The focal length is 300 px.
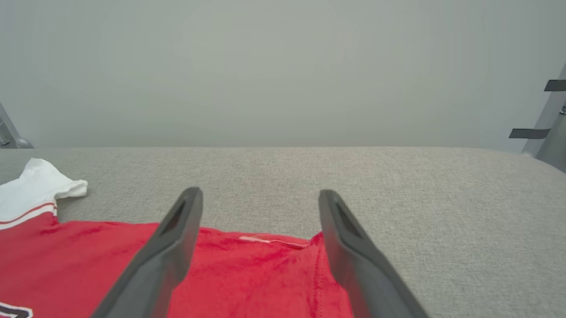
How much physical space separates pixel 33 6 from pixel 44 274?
57.6cm

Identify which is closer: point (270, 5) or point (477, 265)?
point (477, 265)

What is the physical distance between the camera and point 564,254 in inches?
10.14

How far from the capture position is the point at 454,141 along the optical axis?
60.8 centimetres

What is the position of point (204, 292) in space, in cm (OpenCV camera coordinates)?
(-5.9, 10.0, 21.0)

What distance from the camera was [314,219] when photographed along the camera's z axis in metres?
0.28

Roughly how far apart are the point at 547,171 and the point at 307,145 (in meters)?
0.38

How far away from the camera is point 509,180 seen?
1.143 ft

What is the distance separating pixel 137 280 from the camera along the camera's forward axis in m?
0.07

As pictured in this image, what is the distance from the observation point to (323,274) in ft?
0.72

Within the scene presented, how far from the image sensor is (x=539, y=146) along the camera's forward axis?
604 mm

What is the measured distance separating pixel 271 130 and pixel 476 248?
1.428ft

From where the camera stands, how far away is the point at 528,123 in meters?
0.58

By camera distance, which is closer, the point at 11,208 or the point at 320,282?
the point at 320,282

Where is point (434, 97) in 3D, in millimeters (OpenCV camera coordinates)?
(269, -111, 563)

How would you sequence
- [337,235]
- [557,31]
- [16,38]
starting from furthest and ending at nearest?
[16,38]
[557,31]
[337,235]

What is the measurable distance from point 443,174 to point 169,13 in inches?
19.72

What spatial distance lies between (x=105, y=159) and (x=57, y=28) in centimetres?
36.9

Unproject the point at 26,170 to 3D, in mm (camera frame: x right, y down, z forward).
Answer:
(-327, 14, 335)

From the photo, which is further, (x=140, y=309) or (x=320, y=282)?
(x=320, y=282)

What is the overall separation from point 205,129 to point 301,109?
215 millimetres

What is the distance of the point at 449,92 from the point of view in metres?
0.56

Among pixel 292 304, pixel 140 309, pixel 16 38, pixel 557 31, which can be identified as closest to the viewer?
pixel 140 309
